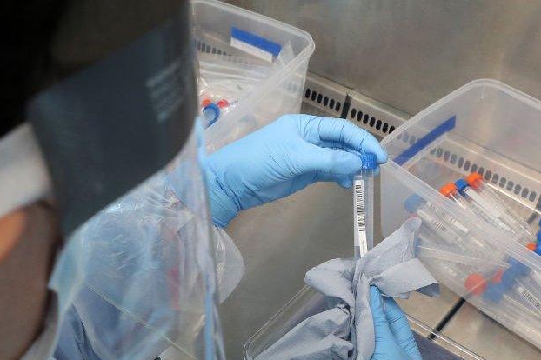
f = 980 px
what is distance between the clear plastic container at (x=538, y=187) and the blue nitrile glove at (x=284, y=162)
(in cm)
28
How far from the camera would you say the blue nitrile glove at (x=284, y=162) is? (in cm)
89
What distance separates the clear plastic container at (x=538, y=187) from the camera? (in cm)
102
